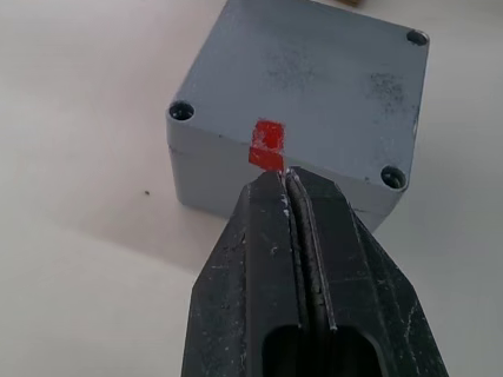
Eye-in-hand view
Direction check: does moving the box at (x=214, y=185) to the lid mean going left or right in the image?
Answer:
right
With respect to the picture, does the box at (x=214, y=185) head down or up to reach the lid?
Answer:
up
Considering the gripper fingers open to 18 cm, is the lid too wide to fit between them?
Answer:
No.
